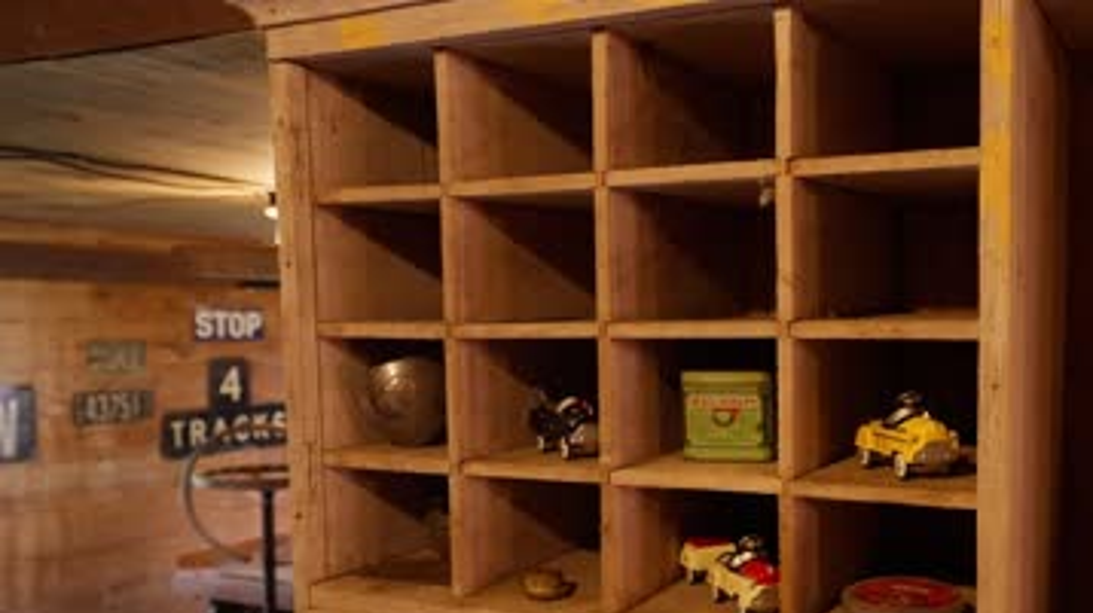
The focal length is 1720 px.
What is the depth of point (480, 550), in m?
1.412
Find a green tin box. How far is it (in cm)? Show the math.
Position in the image: (728, 416)
Endpoints: (682, 382), (773, 446)
Apparent size = √((773 - 682)² + (446 - 382)²) = 111 px
True size ≈ 8.8 cm
Depth = focal length · true size / apparent size = 1720 · 8.8 / 111 = 136.4 cm
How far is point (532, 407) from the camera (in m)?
1.468
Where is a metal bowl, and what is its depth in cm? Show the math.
Position in the image: (407, 401)
Endpoints: (398, 358), (416, 446)
Apparent size = √((416 - 398)² + (446 - 358)²) = 90 px
True size ≈ 7.7 cm
Depth = focal length · true size / apparent size = 1720 · 7.7 / 90 = 147.2 cm
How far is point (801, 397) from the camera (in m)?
1.277
